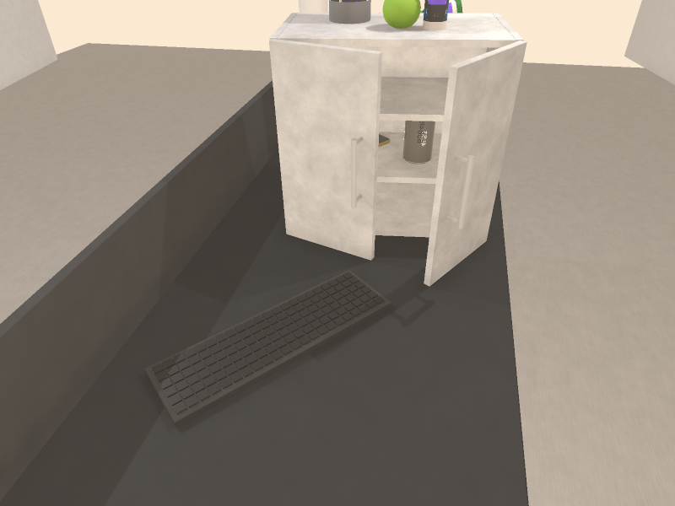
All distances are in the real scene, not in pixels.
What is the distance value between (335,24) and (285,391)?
733 mm

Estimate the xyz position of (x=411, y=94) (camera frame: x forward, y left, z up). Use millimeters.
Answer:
(1060, -162, 349)

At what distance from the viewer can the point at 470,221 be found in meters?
0.993

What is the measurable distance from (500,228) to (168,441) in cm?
84.7

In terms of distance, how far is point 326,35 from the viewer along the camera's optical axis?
2.984ft

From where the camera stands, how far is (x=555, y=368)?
178.3 centimetres

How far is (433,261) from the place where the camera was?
941 millimetres

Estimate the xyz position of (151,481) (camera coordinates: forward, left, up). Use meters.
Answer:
(0.657, 0.253, -0.311)

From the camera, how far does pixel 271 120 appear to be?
5.083ft

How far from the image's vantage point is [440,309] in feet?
3.036

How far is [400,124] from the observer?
1.232 m

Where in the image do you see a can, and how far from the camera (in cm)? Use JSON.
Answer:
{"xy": [418, 141], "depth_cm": 105.7}

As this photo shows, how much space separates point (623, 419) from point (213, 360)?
1457 millimetres

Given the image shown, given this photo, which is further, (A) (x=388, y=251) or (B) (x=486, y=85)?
(A) (x=388, y=251)

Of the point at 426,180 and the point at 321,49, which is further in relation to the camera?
the point at 426,180

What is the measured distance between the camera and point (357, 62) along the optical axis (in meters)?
0.826

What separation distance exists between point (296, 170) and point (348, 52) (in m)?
0.279

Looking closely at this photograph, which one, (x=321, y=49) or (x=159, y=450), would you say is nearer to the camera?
(x=159, y=450)
